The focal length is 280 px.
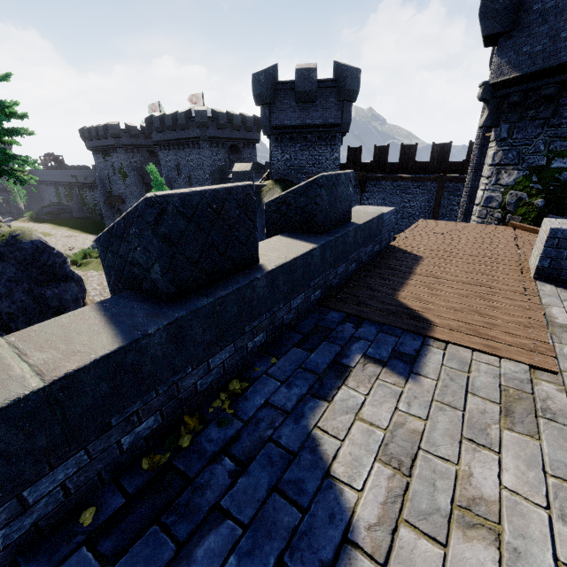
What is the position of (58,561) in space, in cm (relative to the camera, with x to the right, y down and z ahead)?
(-141, 175, 178)

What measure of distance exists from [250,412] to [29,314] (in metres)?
20.8

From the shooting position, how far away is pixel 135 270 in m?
2.79

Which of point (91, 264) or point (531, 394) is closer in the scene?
point (531, 394)

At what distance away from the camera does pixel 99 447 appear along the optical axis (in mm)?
2098

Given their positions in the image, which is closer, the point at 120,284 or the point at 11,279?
the point at 120,284

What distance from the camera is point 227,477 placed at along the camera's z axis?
222 cm

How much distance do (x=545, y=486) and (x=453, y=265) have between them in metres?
4.91

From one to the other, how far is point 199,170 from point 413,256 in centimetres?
3551

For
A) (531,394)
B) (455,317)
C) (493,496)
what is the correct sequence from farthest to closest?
(455,317)
(531,394)
(493,496)

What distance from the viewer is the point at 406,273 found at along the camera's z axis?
19.3 ft

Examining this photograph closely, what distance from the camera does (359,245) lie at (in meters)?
5.79

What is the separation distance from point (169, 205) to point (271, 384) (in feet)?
6.83

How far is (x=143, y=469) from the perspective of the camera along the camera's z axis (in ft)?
7.47

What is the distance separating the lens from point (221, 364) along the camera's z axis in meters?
3.04

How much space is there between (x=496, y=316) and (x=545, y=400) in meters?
1.67

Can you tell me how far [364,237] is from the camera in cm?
595

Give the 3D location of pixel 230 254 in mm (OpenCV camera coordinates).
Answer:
(-591, -323, 3180)

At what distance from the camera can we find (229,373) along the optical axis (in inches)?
125

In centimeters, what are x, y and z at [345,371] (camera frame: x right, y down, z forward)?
(73, 103, 332)

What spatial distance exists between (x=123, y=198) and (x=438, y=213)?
4976cm

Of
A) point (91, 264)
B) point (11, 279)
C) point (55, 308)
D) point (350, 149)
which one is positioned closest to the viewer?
point (11, 279)

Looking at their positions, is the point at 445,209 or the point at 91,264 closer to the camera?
the point at 445,209
